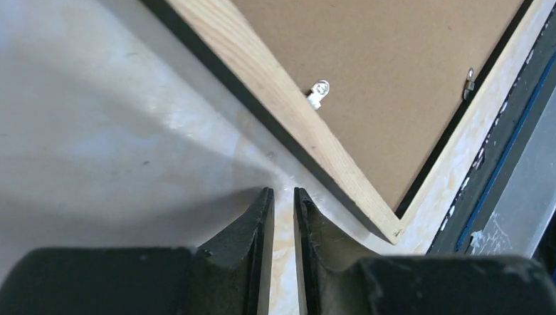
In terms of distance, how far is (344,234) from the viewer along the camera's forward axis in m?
0.09

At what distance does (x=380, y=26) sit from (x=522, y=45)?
252 millimetres

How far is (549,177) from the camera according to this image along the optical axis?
549 millimetres

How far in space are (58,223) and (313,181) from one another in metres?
0.12

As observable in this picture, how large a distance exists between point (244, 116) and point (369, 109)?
74 millimetres

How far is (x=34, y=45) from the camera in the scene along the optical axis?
86mm

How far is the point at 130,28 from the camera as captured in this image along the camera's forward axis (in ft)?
0.32

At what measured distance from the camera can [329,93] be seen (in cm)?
14.7

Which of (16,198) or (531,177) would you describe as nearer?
(16,198)

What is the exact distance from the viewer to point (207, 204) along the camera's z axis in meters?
0.14

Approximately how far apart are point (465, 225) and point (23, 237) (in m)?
0.40

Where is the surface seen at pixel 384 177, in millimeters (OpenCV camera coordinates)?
(68, 13, 196)

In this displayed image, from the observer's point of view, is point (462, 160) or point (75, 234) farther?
point (462, 160)

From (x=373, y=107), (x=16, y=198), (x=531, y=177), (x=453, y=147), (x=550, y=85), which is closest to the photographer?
(x=16, y=198)

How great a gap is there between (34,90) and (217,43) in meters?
0.05

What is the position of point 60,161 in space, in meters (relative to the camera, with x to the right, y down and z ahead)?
(-0.069, 0.001, 0.098)

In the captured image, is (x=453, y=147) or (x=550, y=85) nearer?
(x=453, y=147)

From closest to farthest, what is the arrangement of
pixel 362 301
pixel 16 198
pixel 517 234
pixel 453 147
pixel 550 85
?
pixel 362 301
pixel 16 198
pixel 453 147
pixel 550 85
pixel 517 234

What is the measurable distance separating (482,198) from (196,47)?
376 mm

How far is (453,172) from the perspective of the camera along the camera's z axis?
0.957 feet

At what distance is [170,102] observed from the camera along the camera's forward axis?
0.370 feet

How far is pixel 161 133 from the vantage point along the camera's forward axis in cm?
11.4

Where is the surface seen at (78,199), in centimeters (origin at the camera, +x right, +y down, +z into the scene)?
(-6.7, 1.4, 10.4)
